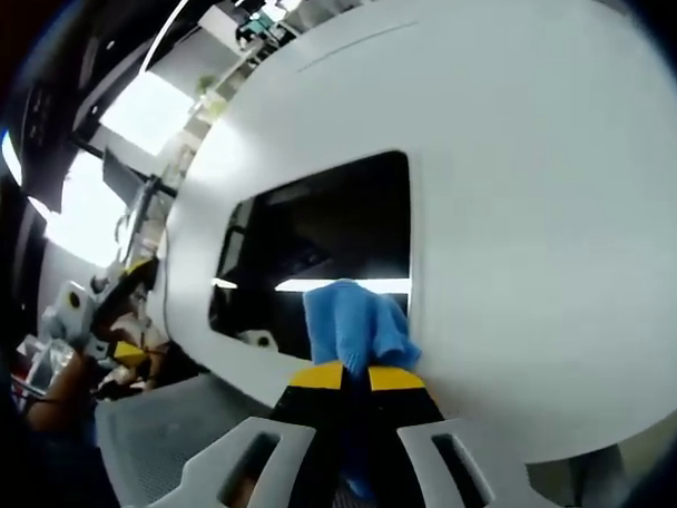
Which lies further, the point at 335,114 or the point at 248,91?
the point at 248,91

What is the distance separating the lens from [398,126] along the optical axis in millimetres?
181

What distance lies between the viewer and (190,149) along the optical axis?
3759mm

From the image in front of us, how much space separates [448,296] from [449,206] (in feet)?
0.186

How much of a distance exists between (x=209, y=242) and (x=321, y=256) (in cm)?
22.6

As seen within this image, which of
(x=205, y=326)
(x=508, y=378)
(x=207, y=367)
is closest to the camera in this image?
(x=508, y=378)

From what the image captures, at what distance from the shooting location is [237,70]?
291.9 cm

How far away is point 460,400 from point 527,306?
6.1 centimetres

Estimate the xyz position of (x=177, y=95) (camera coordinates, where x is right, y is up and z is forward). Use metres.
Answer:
(-3.414, 3.346, 3.216)

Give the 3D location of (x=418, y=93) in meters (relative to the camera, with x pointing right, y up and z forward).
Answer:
(0.077, 0.159, 0.183)

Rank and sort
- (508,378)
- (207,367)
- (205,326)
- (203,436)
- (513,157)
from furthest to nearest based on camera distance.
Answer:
(205,326), (207,367), (203,436), (513,157), (508,378)

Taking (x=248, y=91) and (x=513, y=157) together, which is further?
(x=248, y=91)

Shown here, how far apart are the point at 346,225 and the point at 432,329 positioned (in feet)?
0.303

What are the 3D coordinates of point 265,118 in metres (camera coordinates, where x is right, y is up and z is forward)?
(-0.137, 0.252, 0.371)

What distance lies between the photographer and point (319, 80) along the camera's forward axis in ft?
1.031

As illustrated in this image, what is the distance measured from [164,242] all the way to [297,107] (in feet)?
1.674

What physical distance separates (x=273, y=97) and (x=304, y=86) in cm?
11.0

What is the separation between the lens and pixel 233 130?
1.557ft

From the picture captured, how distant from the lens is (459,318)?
111 mm

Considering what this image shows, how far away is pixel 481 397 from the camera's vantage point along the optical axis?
89 millimetres

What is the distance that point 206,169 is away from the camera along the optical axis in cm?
47.5

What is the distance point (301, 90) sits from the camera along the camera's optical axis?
13.20 inches

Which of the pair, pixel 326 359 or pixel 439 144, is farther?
pixel 439 144
